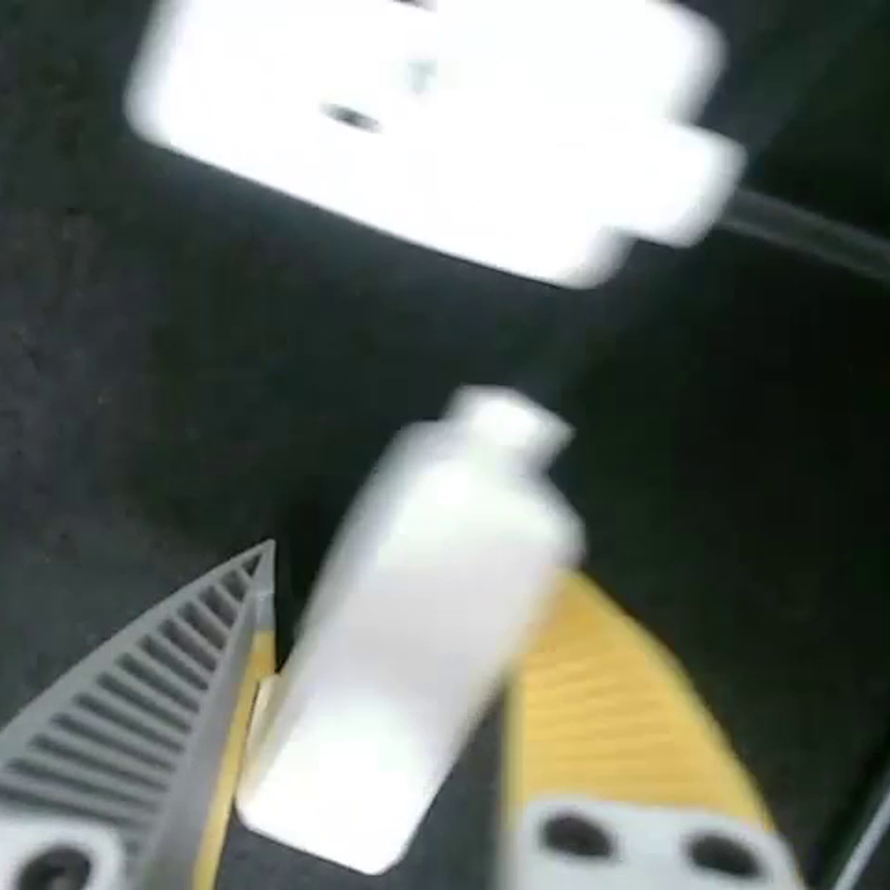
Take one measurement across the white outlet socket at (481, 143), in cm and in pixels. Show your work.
Physical size ≈ 7.0 cm
Endpoints: (154, 143), (735, 143)
Size in the image = 735 - 154 = 581 px
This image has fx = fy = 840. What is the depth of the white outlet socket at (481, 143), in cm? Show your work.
Depth = focal length × physical size / size in the image = 840 × 7.0 / 581 = 10.1 cm
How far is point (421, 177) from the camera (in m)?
0.10
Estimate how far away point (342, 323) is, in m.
0.11
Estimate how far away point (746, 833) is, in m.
0.07
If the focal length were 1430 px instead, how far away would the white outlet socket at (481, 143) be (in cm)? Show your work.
Depth = focal length × physical size / size in the image = 1430 × 7.0 / 581 = 17.2 cm
